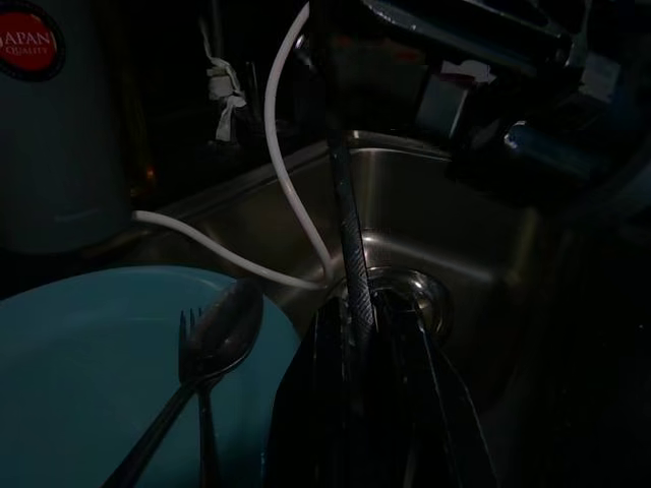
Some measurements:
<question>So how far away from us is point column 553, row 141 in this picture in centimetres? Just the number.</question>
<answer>11</answer>
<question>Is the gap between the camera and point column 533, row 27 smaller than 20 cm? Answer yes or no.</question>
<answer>yes</answer>
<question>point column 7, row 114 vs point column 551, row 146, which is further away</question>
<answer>point column 7, row 114</answer>
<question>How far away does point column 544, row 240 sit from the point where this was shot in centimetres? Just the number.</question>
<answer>58</answer>
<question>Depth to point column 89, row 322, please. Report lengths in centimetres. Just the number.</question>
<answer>26</answer>
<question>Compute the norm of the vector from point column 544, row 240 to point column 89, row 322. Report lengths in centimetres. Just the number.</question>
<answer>56</answer>
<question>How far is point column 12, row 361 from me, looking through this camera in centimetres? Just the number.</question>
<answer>23</answer>
